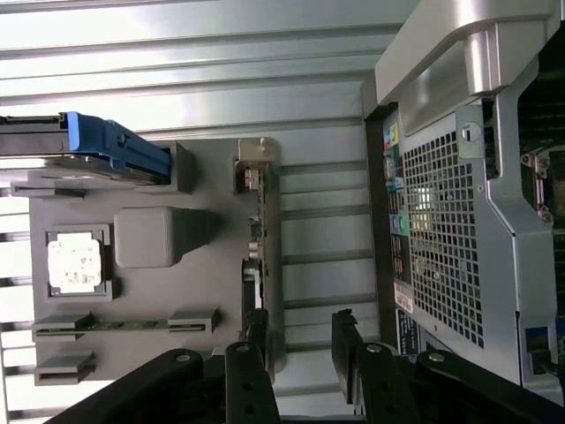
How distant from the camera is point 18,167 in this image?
6.21 inches

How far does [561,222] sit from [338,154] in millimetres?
198

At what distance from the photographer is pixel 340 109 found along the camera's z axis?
1.012 feet

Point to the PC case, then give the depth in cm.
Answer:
(459, 221), 18.4 cm

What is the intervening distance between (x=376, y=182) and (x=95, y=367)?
0.961ft

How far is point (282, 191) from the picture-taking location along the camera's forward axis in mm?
311

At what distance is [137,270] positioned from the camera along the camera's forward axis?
0.302 meters

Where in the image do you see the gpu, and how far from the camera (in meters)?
(256,234), 0.230 meters

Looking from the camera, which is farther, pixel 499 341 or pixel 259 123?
pixel 259 123

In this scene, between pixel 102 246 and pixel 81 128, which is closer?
pixel 81 128

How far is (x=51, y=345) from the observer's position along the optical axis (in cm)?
30.1

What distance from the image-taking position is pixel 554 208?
0.955 ft

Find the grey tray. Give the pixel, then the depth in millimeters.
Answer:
(177, 283), 304 millimeters

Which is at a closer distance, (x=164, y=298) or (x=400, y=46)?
(x=400, y=46)

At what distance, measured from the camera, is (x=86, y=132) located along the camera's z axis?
14.6 cm

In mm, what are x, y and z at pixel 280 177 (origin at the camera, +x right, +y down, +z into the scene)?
(-1, -34, 310)

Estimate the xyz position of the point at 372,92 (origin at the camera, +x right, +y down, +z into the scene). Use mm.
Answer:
(70, -96, 269)

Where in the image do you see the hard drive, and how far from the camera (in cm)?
(115, 147), 16.9 cm

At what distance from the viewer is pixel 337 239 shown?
31.1 centimetres

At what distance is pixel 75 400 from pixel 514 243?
1.208 ft

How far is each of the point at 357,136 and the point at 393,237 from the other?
9.4 centimetres
